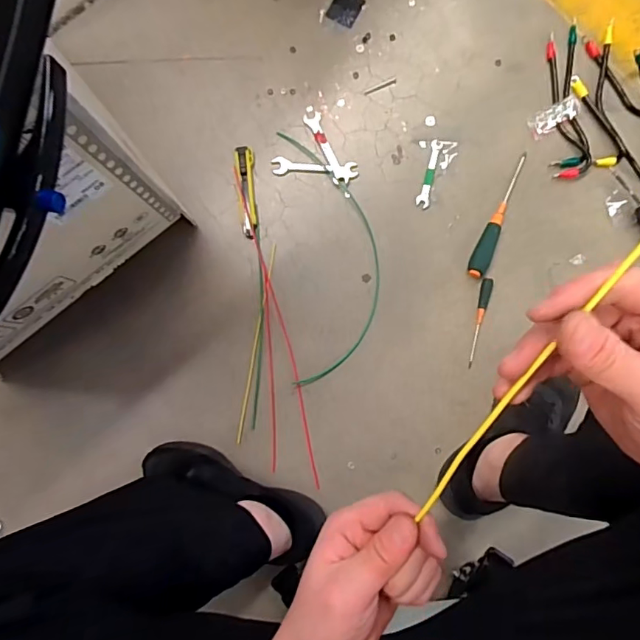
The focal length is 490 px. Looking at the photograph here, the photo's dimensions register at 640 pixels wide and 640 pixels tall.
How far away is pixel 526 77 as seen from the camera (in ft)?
2.791

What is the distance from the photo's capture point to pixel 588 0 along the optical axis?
855mm

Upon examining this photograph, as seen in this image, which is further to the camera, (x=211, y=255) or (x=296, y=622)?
(x=211, y=255)

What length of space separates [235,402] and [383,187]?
1.446 feet

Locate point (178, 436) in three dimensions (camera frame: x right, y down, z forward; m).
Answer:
(-0.237, 0.195, 0.828)

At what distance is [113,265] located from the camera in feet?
2.490

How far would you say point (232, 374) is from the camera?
2.740ft

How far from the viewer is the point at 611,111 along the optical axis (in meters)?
0.832

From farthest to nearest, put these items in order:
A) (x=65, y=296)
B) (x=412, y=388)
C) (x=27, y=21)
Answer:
(x=412, y=388) > (x=65, y=296) > (x=27, y=21)

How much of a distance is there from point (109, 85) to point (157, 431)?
0.614m

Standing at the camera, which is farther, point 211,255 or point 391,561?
point 211,255

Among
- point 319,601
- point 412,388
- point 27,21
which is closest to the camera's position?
point 319,601

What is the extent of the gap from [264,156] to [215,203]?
0.118 m

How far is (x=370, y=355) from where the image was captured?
0.821 meters

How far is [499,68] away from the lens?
33.78 inches

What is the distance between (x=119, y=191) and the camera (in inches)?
24.01

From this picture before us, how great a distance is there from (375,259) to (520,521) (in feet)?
1.568

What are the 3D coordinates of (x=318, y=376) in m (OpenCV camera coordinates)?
(-0.002, 0.094, 0.823)

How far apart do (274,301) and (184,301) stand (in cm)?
15.4

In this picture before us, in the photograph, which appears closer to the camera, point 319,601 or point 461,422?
point 319,601

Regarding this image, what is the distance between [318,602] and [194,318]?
605mm

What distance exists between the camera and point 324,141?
2.824 ft

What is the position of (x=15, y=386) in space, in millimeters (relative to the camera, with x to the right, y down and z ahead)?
(-518, 114, 843)
